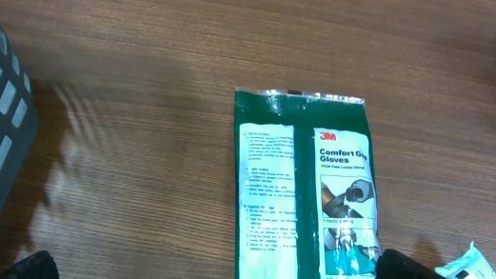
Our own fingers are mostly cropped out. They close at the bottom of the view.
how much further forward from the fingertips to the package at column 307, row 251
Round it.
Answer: About 13 centimetres
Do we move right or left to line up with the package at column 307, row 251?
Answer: Right
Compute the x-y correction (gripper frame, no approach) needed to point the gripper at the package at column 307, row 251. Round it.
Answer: Right by 7 centimetres, then down by 11 centimetres
